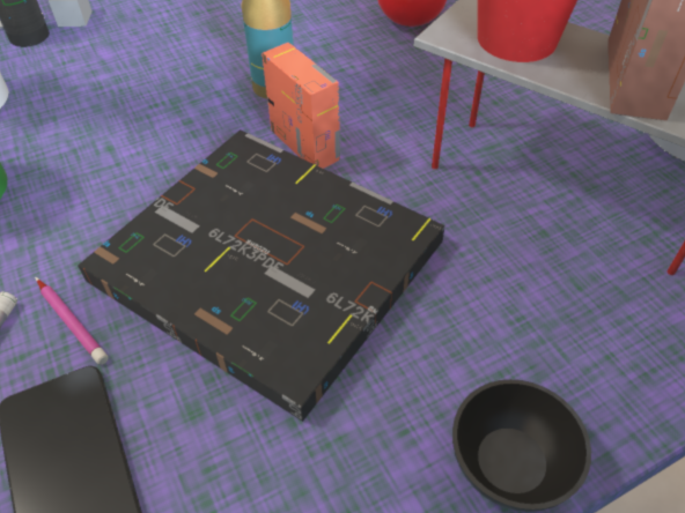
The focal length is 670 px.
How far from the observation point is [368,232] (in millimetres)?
541

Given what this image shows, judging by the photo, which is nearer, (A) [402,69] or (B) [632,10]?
(B) [632,10]

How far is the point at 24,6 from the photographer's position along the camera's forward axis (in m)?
0.73

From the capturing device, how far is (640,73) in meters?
0.44

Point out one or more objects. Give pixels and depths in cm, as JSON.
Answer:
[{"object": "bowl", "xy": [521, 445], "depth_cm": 44.3}, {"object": "box", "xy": [266, 267], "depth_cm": 52.0}, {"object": "block", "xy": [70, 6], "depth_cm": 76.4}, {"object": "pen", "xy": [73, 324], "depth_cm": 50.4}]

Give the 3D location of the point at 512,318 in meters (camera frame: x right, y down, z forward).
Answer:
(0.131, 0.048, 0.513)

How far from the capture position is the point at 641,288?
530 mm

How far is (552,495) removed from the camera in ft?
1.35

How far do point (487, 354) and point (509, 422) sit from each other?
0.06 m

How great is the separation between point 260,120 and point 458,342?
0.31 metres

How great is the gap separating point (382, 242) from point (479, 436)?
0.559ft

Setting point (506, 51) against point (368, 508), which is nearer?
point (368, 508)

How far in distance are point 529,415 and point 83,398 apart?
30.7cm

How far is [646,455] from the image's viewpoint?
1.450ft

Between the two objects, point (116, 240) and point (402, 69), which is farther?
point (402, 69)

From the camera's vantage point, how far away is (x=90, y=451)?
44.0 cm

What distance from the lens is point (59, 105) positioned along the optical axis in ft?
2.26

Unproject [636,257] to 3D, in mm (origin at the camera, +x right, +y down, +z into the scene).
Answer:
(244, 0, 551)
